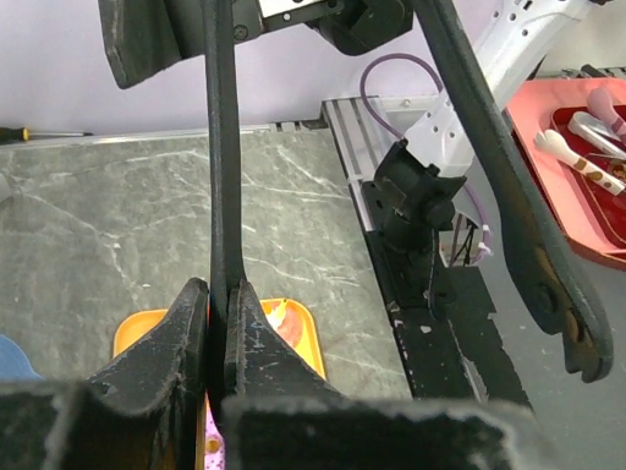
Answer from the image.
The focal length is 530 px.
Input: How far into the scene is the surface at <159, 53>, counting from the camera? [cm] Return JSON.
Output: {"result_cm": 18.2}
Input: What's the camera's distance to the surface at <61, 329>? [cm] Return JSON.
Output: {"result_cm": 57.2}
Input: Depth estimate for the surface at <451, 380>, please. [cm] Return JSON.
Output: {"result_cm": 58.9}
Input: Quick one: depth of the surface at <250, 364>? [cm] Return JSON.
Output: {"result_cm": 8.6}
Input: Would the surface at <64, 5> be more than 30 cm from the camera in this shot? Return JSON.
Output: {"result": true}
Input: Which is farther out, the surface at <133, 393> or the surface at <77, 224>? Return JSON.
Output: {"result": "surface at <77, 224>"}
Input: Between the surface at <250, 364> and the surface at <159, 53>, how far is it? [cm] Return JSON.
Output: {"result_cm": 13.6}
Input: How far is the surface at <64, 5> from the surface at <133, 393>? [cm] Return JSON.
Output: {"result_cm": 72.8}
